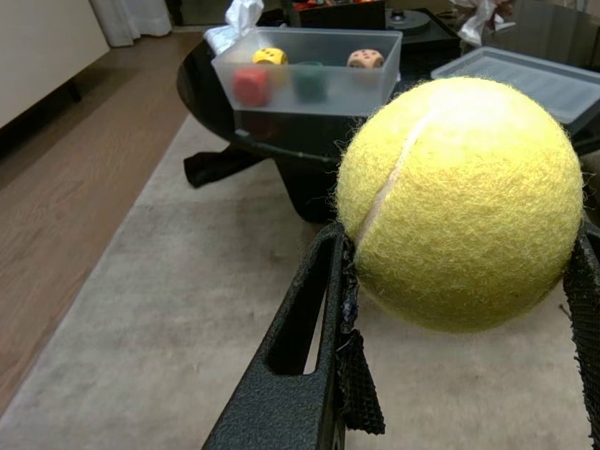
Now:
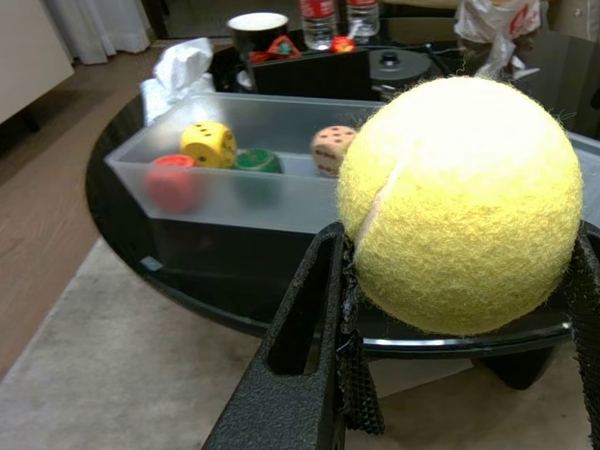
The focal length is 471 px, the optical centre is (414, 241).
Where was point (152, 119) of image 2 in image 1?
[223, 51]
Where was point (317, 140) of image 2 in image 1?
[351, 58]
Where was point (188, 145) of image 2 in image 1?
[258, 61]
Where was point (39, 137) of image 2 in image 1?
[82, 104]
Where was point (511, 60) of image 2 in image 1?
[493, 16]
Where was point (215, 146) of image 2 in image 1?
[277, 62]
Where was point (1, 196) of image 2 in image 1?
[59, 150]
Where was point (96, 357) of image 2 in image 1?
[161, 260]
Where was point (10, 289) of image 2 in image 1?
[80, 216]
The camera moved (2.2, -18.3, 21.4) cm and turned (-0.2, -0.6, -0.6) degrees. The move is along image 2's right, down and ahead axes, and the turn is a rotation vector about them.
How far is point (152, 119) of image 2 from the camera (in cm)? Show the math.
Same point in image 1: (223, 51)
Lens distortion: small
Without the rotation = (223, 51) rotated by (0.2, 0.6, 0.6) degrees = (230, 48)
Shift in x = 230 - 152 = 78 px
Pixels from centre = 230 - 414 = -184 px
Depth = (focal length · move right - pixels from centre · move ahead) / shift = (471 · 2.2 - (-184) · 21.4) / 78 = (1036.2 - (-3937.6)) / 78 = 4973.8 / 78 = 63.8 cm
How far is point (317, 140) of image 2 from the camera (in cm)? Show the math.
Same point in image 1: (351, 58)
Lens distortion: small
Without the rotation = (351, 58) rotated by (0.2, 0.6, 0.6) degrees = (358, 56)
Shift in y = 56 - 140 = -84 px
Pixels from centre = 56 - 241 = -185 px
Depth = (focal length · move down - pixels from centre · move ahead) / shift = (471 · (-18.3) - (-185) · 21.4) / (-84) = (-8619.3 - (-3959)) / (-84) = -4660.3 / (-84) = 55.5 cm
